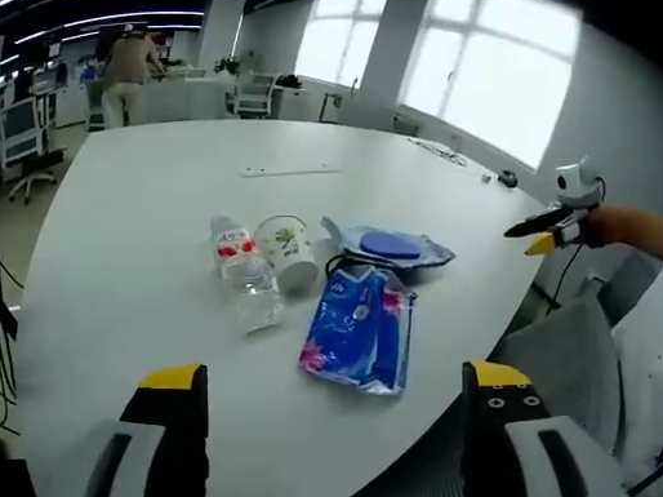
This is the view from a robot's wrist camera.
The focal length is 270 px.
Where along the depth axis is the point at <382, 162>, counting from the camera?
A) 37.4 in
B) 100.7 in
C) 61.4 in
A

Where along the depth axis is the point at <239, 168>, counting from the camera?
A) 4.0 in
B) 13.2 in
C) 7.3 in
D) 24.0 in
D

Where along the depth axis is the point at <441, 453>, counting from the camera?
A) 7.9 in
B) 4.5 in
A

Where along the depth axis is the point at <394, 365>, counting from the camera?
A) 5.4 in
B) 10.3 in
B

